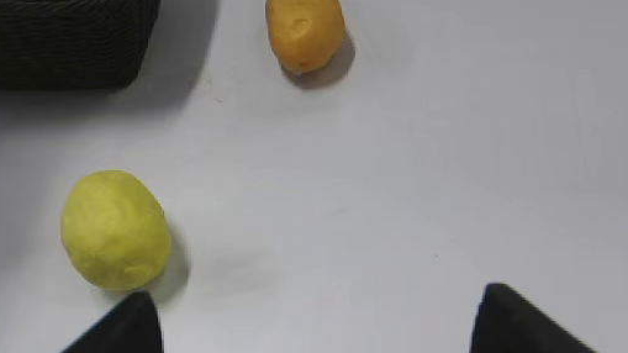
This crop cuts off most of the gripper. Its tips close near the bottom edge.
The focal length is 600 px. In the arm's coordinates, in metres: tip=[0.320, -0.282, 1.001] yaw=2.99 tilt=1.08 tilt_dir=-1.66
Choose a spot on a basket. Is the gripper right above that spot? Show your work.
Basket: at (30, 14)
Going straight down, the gripper lands: below the image
Error right in the image ≈ -0.219 m
Error up in the image ≈ 0.335 m
Image right, in the arm's axes = (cos(yaw), sin(yaw)) = (cos(2.99), sin(2.99)) = (-0.989, 0.151)
Image up, in the arm's axes = (-sin(yaw), cos(yaw)) = (-0.151, -0.989)
Move = error right × image right + error up × image up = -0.219 × (-0.989, 0.151) + 0.335 × (-0.151, -0.989) = (0.166, -0.364) m
New position = tip + move = (0.320, -0.282) + (0.166, -0.364) = (0.486, -0.646) m
Distance to move = √(0.166² + (-0.364)²) = 0.400 m
Lined up (within 0.02 m)? 0.400 ≥ 0.02, so no
